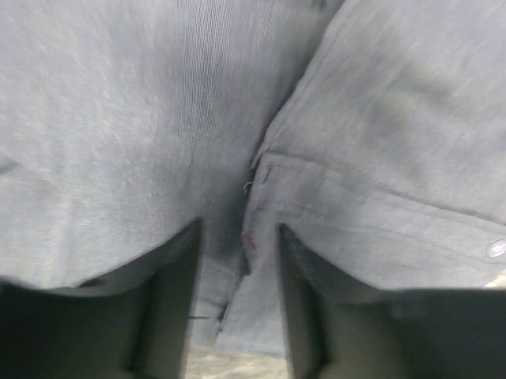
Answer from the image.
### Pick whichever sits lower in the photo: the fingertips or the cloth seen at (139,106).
the fingertips

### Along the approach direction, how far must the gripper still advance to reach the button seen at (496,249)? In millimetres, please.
5

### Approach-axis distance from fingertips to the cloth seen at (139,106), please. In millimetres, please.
35

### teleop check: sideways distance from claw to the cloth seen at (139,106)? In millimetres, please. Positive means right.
-45

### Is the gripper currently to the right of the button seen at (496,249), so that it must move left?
no

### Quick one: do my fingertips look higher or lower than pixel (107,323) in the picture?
higher

